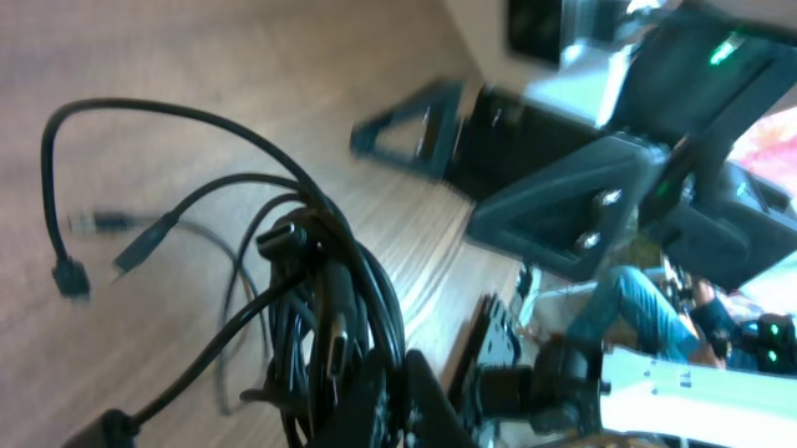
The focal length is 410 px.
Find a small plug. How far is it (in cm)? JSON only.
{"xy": [70, 275], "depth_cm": 24.0}
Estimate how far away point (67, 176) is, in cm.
25.2
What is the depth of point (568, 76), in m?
0.191
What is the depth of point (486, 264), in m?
0.618
